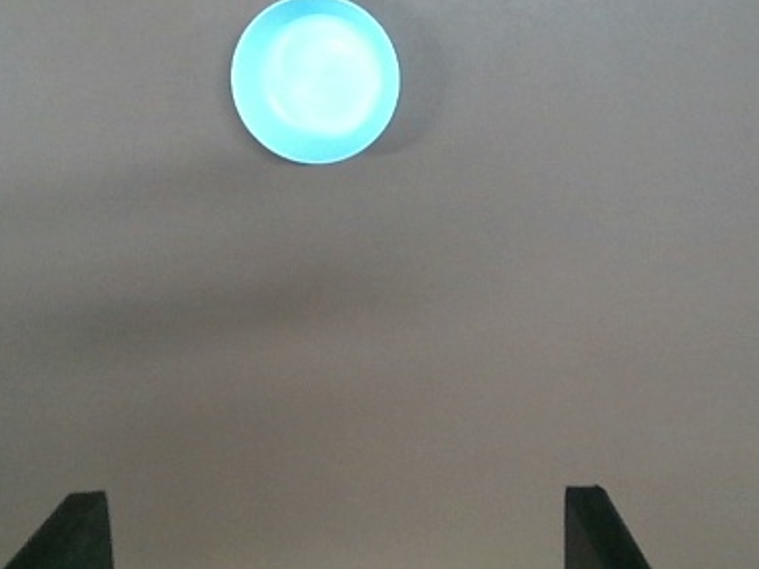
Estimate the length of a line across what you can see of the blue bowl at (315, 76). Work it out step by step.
Real size ≈ 12.4 cm
Edges: (230, 79), (399, 79)
Size in pixels = 399 - 230 = 169 px
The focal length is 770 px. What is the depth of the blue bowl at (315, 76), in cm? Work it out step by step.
Distance from the camera = focal length · real size / size in pixels = 770 · 12.4 / 169 = 56.5 cm
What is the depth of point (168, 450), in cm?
66.6
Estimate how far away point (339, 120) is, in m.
0.590
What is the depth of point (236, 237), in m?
0.622
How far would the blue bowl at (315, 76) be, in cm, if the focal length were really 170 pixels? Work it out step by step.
Distance from the camera = focal length · real size / size in pixels = 170 · 12.4 / 169 = 12.5 cm
